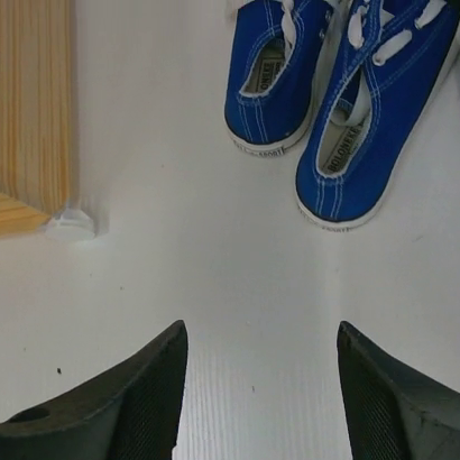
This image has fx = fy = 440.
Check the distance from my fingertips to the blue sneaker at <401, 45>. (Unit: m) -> about 0.238 m
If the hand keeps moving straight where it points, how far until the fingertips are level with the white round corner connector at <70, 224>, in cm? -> about 16.0 cm
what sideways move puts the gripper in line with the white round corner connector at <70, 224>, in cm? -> left by 14.5 cm
